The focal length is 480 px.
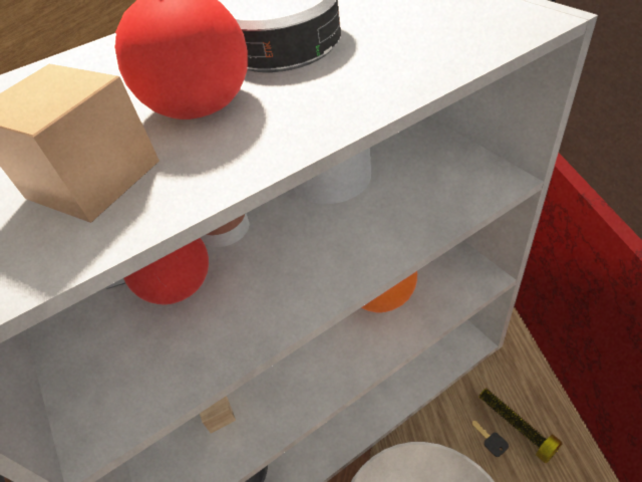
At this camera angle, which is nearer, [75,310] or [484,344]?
[75,310]

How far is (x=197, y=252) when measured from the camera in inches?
13.84

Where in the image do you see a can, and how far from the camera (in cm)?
(286,31), 29.8 cm

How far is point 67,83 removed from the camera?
0.229 meters

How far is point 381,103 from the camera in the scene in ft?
0.913

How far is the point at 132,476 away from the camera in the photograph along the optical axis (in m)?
0.425

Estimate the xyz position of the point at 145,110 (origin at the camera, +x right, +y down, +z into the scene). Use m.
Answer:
(-0.113, -0.084, 0.308)

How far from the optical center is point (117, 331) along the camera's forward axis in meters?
0.363

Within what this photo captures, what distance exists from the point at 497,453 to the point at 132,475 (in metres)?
0.385

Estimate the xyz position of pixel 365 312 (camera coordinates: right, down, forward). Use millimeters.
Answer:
(48, 77, 512)

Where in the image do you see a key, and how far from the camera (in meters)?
(493, 441), 0.546 meters

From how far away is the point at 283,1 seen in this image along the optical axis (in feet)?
1.025

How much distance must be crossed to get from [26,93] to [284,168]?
5.02 inches

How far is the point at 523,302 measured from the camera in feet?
2.933

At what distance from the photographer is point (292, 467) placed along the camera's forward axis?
0.547m

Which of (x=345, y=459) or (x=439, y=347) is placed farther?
(x=439, y=347)

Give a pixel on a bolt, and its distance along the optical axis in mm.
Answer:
[523,427], 536 mm

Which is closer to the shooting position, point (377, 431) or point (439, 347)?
point (377, 431)

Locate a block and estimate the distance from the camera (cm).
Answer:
(218,415), 42.9 cm

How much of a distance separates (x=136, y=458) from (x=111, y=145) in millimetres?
324

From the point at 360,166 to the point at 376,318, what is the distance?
175 millimetres
